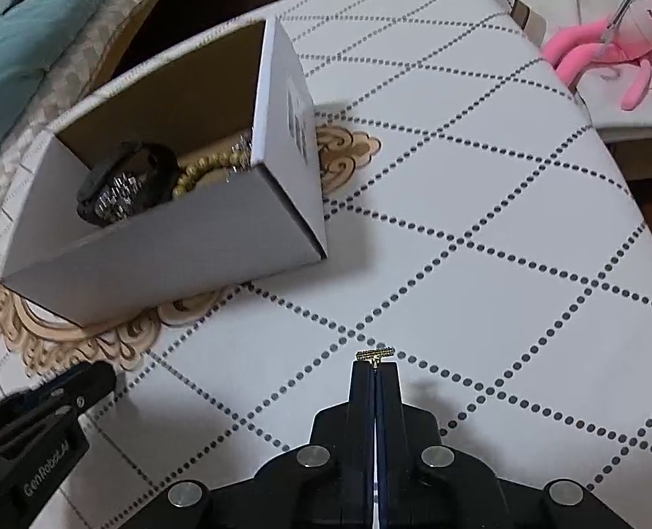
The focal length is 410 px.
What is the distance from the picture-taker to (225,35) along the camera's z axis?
196mm

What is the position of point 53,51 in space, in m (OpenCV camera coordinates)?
(-0.466, -0.349, 0.508)

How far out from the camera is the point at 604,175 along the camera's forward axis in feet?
0.52

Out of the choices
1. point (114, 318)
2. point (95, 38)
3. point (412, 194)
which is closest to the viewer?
point (412, 194)

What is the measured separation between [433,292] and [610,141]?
47.3 centimetres

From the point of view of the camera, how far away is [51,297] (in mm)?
193

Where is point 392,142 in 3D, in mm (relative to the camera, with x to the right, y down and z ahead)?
(34, -65, 210)

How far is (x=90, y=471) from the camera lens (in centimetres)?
18.3

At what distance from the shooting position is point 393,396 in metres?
0.10

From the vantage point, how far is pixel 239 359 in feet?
0.60

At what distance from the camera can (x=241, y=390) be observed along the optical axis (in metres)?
0.17

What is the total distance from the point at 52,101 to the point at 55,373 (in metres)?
0.50

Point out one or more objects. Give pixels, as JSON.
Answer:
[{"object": "small printed label", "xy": [298, 119]}]

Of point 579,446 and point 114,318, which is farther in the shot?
point 114,318

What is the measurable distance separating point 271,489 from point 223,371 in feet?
0.39

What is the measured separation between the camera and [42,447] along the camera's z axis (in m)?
0.11

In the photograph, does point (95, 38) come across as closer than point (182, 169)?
No

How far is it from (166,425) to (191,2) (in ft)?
6.70
